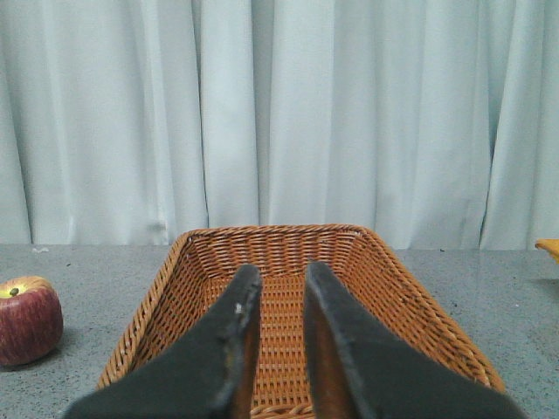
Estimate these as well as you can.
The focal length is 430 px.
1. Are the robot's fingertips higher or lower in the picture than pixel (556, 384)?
In the picture, the robot's fingertips appear higher than pixel (556, 384).
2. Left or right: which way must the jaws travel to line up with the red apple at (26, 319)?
Left for the red apple at (26, 319).
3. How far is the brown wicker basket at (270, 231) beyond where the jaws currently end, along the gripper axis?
It's 396 mm.
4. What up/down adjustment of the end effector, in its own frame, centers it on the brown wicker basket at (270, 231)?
It's 167 mm down in the gripper's frame.
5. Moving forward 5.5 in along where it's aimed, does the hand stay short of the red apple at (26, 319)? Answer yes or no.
yes
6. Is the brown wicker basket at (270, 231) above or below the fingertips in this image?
In the image, the brown wicker basket at (270, 231) is above the fingertips.
